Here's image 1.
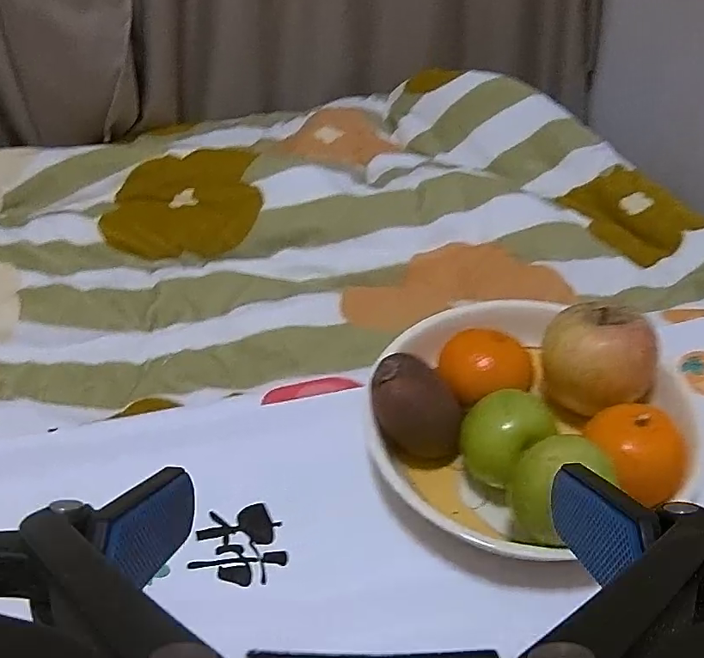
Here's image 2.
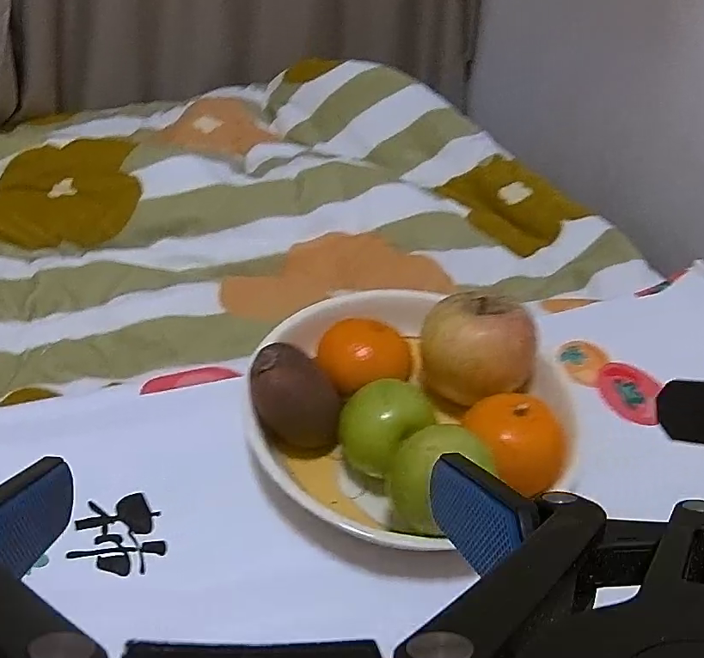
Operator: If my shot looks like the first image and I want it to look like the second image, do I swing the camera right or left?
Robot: right
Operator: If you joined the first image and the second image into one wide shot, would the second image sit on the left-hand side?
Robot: no
